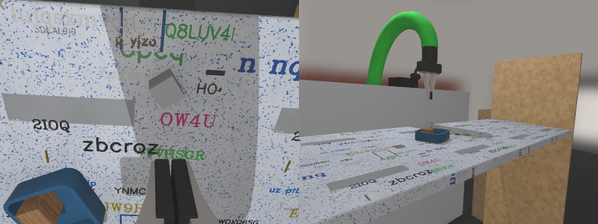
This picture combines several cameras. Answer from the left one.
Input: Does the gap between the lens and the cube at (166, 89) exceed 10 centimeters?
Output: Yes.
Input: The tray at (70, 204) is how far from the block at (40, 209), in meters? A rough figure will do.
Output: 0.05 meters.
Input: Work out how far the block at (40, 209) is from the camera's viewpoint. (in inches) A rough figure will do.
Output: 11 inches.
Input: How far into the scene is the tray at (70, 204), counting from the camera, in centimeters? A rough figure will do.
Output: 33 centimeters.
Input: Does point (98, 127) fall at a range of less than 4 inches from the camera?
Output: No.
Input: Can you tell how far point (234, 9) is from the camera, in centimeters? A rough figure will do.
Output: 104 centimeters.
